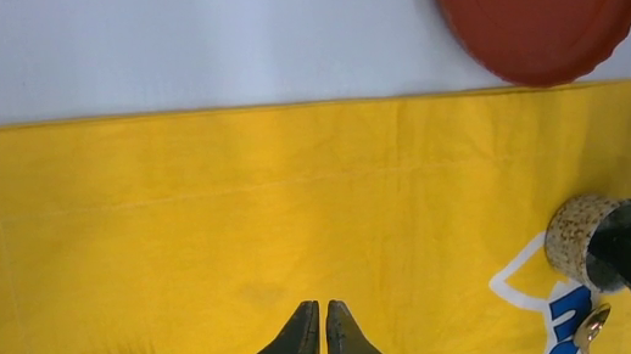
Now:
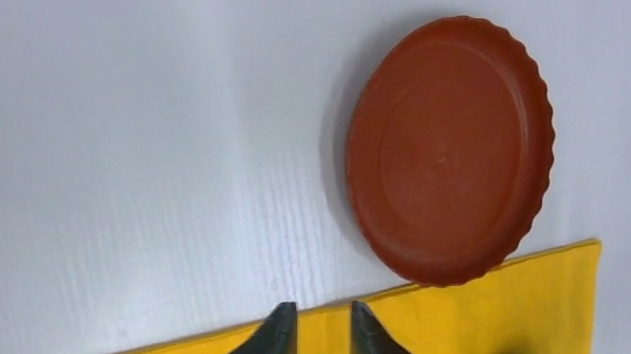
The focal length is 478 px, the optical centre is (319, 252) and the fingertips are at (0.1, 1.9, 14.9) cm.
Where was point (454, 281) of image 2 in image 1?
[540, 83]
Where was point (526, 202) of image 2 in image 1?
[626, 4]
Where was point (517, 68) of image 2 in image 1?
out of view
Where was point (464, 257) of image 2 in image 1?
[554, 59]
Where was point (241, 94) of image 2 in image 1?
out of view
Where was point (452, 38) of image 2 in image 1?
out of view
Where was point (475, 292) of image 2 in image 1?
[559, 110]
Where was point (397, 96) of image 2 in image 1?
out of view
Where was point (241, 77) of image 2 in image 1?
out of view
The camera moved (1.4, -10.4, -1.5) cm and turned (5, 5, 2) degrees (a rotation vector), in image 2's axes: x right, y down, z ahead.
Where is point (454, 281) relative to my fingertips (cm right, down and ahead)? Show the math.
Match in image 1: (540, 83)
Lens distortion: small
Corrected for the turn = (540, 83) rotated by (-5, -5, -2) degrees = (481, 127)
Shift in y = 127 - 281 = -154 px
Pixels from centre = 127 - 252 = -125 px
Depth = (focal length · move down - pixels from centre · move ahead) / shift = (478 · (-10.4) - (-125) · (-1.5)) / (-154) = (-4971.2 - 187.5) / (-154) = -5158.7 / (-154) = 33.5 cm
Right of the camera = (x - centre x) · depth / focal length = (454 - 319) · 33.5 / 478 = 9.5 cm
Down from the camera = (y - centre y) · depth / focal length = (281 - 252) · 33.5 / 478 = 2.0 cm
From the fingertips = (right, down, depth) - fingertips = (9.5, 2.0, 33.5) - (0.1, 1.9, 14.9) = (9.4, 0.1, 18.6) cm
Is that point where the fingertips would close? no
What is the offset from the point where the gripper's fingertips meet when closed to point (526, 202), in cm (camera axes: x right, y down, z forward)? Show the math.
Match in image 1: (626, 4)
Lens distortion: small
Corrected for the turn = (626, 4) rotated by (-5, -5, -2) degrees = (552, 56)
Shift in y = 56 - 202 = -146 px
Pixels from centre = 56 - 252 = -196 px
Depth = (focal length · move down - pixels from centre · move ahead) / shift = (478 · (-10.4) - (-196) · (-1.5)) / (-146) = (-4971.2 - 294) / (-146) = -5265.2 / (-146) = 36.1 cm
Right of the camera ≈ 15.8 cm
Down from the camera ≈ -3.8 cm
From the fingertips = (right, down, depth) - fingertips = (15.8, -3.8, 36.1) - (0.1, 1.9, 14.9) = (15.7, -5.7, 21.2) cm
Is that point where the fingertips would close? no
